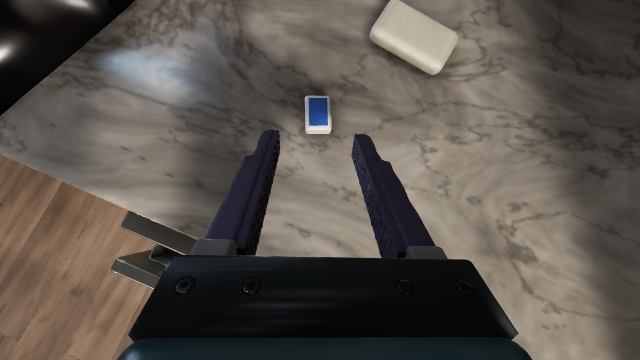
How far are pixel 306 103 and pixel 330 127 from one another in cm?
3.4

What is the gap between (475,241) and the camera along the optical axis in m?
0.24

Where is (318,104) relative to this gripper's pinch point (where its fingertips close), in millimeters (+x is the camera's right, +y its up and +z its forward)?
(1, 48, 65)

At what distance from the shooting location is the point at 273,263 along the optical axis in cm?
6.1

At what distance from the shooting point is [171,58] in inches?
9.80

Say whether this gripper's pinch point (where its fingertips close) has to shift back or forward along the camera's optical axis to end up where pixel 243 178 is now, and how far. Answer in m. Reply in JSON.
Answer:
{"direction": "back", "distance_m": 0.057}

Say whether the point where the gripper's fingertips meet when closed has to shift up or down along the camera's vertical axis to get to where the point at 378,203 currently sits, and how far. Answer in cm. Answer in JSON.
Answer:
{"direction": "down", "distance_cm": 3.6}

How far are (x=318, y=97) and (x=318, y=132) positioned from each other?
0.03 meters

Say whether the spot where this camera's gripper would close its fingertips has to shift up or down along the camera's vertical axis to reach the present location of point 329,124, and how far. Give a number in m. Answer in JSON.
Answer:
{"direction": "up", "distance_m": 0.028}

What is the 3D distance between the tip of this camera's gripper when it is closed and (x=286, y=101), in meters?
0.10

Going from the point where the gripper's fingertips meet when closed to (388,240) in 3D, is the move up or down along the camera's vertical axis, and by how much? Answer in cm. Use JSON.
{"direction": "down", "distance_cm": 4.8}

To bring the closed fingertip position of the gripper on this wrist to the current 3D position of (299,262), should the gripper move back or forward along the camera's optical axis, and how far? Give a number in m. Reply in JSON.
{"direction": "back", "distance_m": 0.104}

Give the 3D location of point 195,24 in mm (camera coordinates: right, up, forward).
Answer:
(-134, 167, 255)

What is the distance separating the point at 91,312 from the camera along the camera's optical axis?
1.02m

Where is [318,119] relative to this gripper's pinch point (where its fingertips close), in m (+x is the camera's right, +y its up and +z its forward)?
(0.001, 0.033, 0.063)

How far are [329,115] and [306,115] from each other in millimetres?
22

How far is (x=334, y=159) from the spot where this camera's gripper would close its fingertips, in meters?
0.08

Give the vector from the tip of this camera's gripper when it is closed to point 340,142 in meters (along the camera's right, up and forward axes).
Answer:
(0.023, 0.013, 0.078)

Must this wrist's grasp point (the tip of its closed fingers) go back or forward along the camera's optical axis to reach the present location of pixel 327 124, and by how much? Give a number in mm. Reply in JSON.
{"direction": "forward", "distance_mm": 63}

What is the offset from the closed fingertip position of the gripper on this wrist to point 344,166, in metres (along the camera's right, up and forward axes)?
(0.027, -0.012, 0.075)
